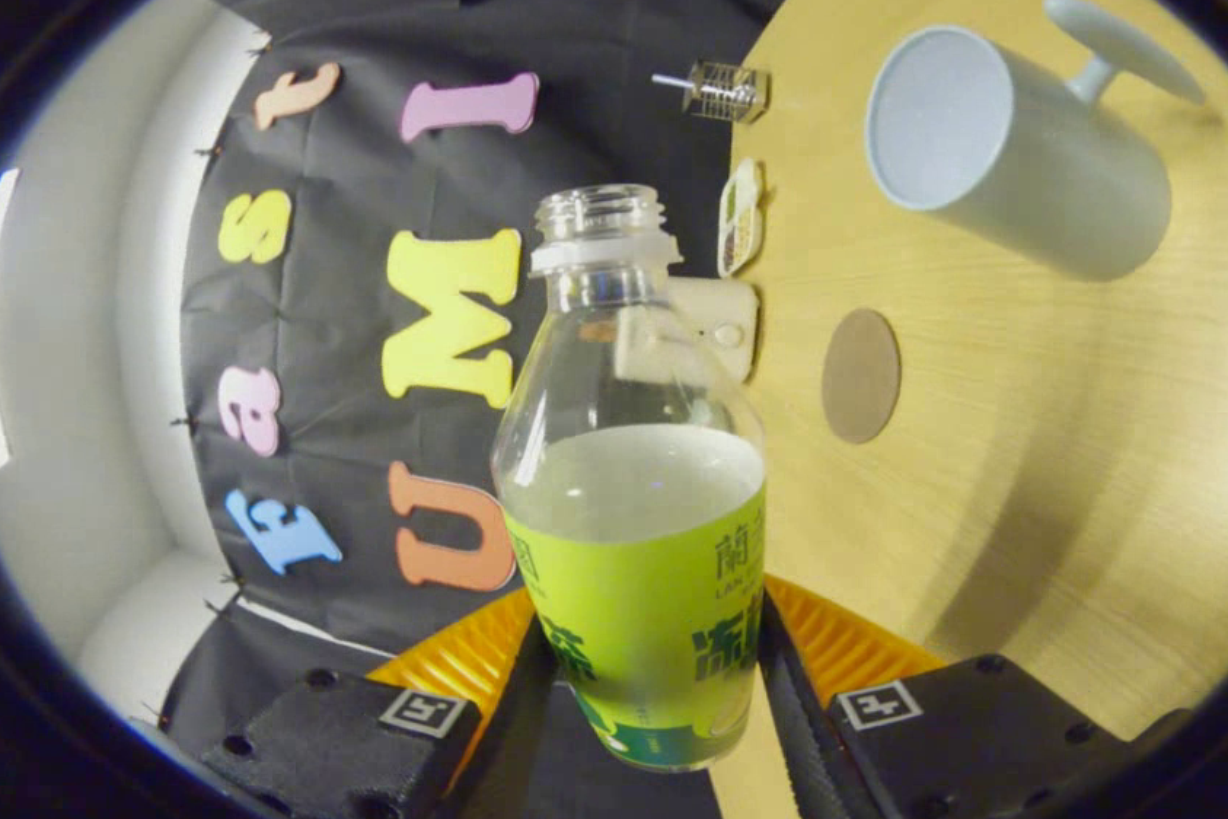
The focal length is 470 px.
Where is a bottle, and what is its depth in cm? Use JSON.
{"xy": [628, 433], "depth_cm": 8.1}
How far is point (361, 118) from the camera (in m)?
0.664
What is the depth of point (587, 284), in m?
0.086
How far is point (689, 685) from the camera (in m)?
0.086
